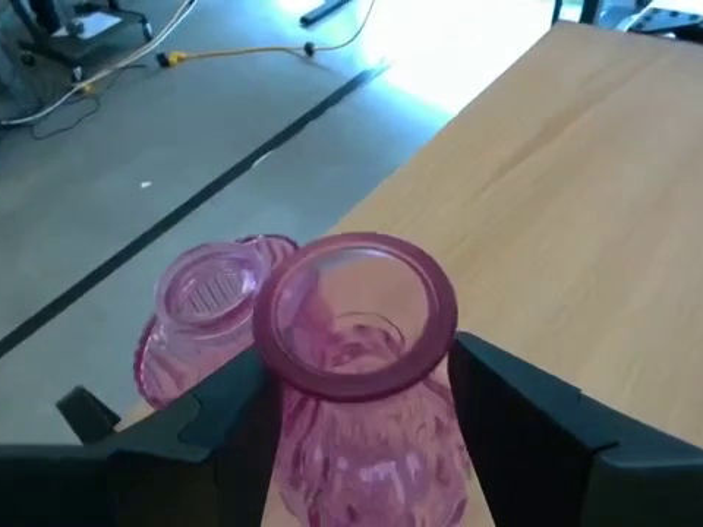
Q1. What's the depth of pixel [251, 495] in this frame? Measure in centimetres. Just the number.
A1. 7.5

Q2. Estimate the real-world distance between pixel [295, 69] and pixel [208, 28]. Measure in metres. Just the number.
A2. 0.797

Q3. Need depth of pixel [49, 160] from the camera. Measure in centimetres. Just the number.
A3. 199.2

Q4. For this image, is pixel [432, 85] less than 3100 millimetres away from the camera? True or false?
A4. true

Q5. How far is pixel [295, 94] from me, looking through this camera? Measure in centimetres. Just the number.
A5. 213.1

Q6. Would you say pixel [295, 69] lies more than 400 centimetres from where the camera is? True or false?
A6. false

